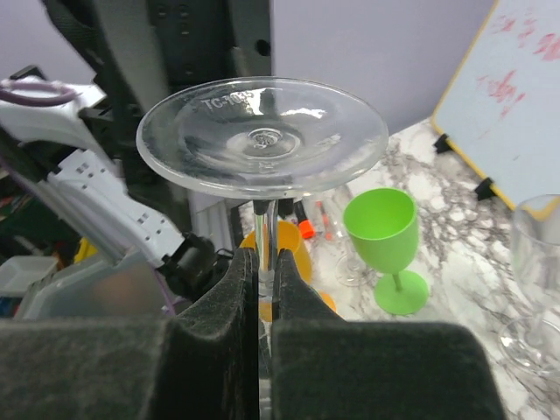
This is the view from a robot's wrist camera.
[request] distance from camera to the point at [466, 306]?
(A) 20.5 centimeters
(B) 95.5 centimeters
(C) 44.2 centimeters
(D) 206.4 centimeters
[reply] (C) 44.2 centimeters
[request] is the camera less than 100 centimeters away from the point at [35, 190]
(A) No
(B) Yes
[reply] (B) Yes
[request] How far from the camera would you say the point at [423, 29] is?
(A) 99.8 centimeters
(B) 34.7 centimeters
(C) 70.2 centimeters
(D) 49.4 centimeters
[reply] (C) 70.2 centimeters
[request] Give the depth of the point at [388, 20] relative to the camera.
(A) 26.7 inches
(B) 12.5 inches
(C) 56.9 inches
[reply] (A) 26.7 inches
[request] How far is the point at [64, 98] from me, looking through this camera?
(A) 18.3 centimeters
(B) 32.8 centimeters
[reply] (B) 32.8 centimeters
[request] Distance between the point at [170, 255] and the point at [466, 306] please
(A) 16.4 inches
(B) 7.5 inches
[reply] (A) 16.4 inches
